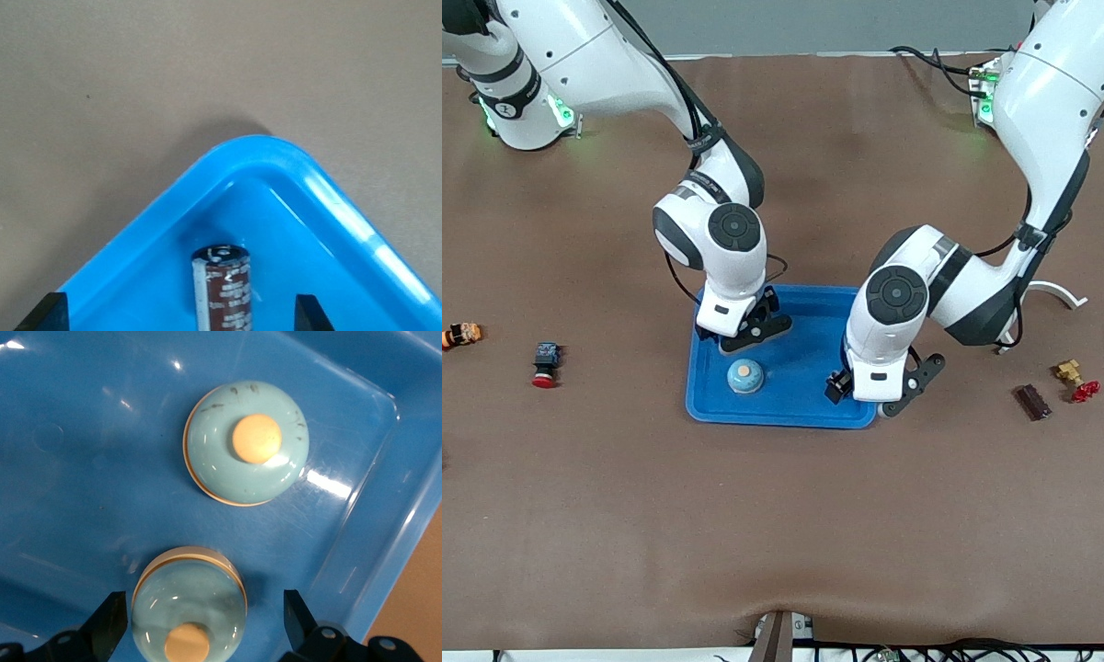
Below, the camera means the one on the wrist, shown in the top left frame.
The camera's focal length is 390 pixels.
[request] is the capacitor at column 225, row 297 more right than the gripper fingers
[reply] Yes.
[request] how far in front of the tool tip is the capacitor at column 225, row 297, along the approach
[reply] Around 23 mm to go.
